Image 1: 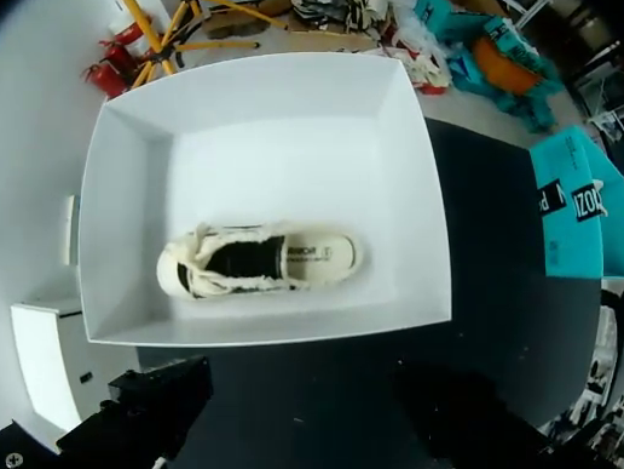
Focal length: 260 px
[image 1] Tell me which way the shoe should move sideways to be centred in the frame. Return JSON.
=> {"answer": "right"}
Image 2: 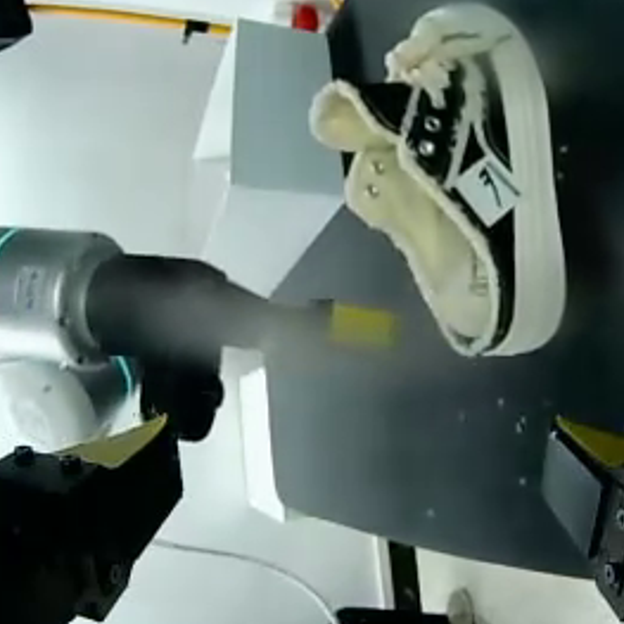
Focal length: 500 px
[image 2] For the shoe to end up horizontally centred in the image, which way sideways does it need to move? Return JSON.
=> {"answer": "left"}
